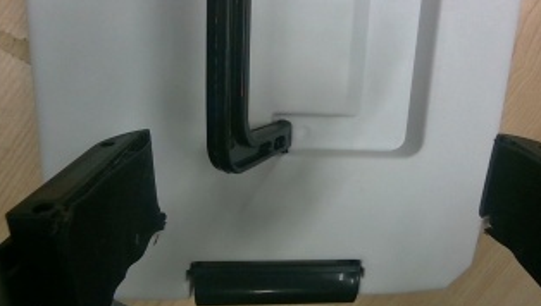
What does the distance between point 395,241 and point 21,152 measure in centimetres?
16.1

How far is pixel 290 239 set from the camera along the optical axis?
15.1 centimetres

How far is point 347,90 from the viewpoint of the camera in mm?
140

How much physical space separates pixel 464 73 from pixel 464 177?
0.04m

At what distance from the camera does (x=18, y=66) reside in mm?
153

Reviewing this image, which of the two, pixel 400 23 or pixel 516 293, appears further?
pixel 516 293

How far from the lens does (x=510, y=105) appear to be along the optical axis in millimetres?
168

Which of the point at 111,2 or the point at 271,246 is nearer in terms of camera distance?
the point at 111,2

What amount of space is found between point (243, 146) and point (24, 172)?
11.2 centimetres

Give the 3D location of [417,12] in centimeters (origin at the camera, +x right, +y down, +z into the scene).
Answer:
(5.5, -5.2, 13.5)

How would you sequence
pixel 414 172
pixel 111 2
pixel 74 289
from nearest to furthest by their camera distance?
1. pixel 74 289
2. pixel 111 2
3. pixel 414 172

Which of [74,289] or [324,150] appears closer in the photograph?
[74,289]

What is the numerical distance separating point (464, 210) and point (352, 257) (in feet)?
0.16

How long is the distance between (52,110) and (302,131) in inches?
3.52

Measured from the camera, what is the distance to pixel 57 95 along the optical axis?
132 mm

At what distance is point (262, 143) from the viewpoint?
0.394 feet

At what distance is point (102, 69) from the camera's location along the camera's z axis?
130 mm

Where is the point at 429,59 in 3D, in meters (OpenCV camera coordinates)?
(0.060, -0.035, 0.137)

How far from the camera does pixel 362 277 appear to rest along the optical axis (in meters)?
0.16

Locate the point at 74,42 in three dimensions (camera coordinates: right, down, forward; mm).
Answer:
(-66, -38, 128)

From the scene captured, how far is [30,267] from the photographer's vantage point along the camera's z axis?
0.217 ft

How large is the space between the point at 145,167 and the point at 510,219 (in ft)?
0.28

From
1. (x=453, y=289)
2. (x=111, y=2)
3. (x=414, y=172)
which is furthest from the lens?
(x=453, y=289)
